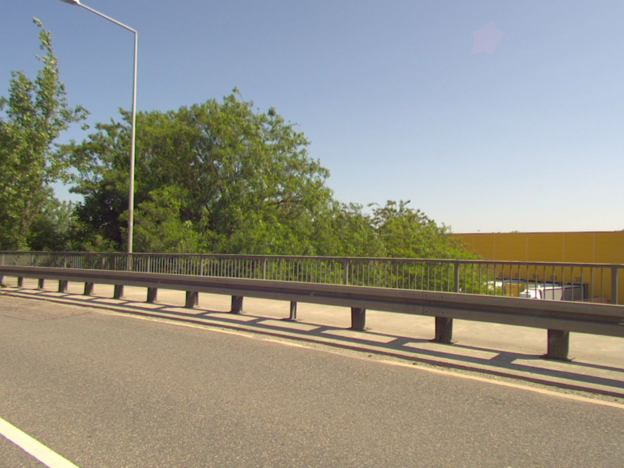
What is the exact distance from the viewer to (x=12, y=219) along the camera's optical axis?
20590 mm

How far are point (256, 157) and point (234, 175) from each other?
1.15m

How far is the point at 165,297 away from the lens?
453 inches

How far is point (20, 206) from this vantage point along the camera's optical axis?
64.9 feet

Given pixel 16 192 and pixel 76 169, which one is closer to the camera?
pixel 16 192

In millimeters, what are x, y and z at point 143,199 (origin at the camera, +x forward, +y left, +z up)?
(20622, 7307, 1457)

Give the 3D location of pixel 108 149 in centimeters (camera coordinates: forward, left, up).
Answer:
(2579, 1110, 449)

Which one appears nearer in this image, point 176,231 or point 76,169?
point 176,231

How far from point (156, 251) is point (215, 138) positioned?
6.19 meters

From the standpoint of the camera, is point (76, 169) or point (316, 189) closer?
point (316, 189)

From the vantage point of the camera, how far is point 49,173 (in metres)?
21.8

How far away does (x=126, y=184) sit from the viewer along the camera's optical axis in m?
19.4

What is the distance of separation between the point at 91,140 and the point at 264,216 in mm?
11631

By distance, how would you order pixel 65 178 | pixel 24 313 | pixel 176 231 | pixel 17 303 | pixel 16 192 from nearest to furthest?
pixel 24 313, pixel 17 303, pixel 176 231, pixel 16 192, pixel 65 178

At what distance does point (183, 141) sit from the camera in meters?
19.8

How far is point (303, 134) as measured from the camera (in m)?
23.8

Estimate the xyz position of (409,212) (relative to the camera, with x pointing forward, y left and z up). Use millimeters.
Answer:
(35106, -6992, 1529)

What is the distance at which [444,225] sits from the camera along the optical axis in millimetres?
35545

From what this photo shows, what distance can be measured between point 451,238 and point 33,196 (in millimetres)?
26666

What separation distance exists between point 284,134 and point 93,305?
14.3m

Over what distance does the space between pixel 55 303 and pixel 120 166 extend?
1241cm

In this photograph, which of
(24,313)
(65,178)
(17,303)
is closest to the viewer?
(24,313)

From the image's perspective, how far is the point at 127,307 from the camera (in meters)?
9.95
